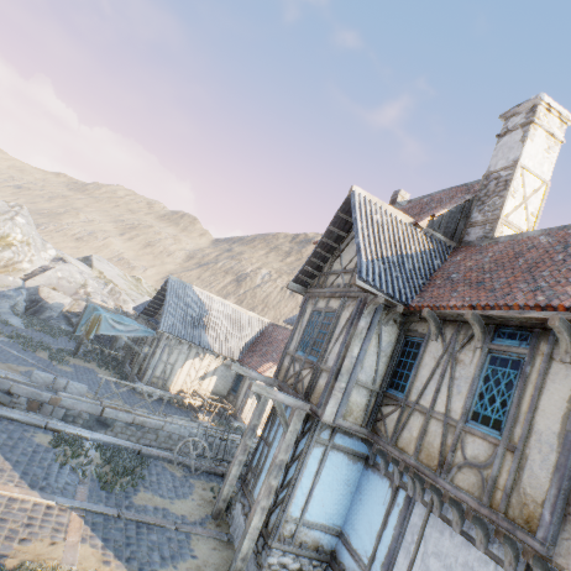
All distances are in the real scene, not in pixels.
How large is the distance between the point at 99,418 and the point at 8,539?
9632mm

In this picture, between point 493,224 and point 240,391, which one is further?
point 240,391

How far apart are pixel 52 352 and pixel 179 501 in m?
14.1

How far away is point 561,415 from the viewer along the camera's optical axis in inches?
210

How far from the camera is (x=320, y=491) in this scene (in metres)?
9.19

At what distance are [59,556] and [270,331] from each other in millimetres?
19297

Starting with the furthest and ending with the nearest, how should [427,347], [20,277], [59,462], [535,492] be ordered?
[20,277] → [59,462] → [427,347] → [535,492]

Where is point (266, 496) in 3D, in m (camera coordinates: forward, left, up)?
(8.93, 0.42, -4.71)

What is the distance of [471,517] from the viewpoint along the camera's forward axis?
604 centimetres

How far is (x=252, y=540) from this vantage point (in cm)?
882

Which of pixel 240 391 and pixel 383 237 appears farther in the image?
pixel 240 391

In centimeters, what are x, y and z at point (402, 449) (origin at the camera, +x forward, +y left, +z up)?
(776, -228, -319)

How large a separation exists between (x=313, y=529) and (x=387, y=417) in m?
3.19

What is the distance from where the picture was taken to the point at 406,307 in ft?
28.8

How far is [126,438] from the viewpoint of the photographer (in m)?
17.1

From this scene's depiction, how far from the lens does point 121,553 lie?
8.19 metres

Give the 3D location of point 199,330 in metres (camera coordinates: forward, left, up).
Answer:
(23.21, 5.02, -2.65)

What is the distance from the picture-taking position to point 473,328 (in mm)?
7095

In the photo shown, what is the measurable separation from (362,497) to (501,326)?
5085 millimetres

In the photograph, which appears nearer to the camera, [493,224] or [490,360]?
[490,360]

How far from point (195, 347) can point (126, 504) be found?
1311cm

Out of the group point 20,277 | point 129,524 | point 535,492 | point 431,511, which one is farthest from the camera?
point 20,277

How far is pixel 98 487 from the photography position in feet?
33.6
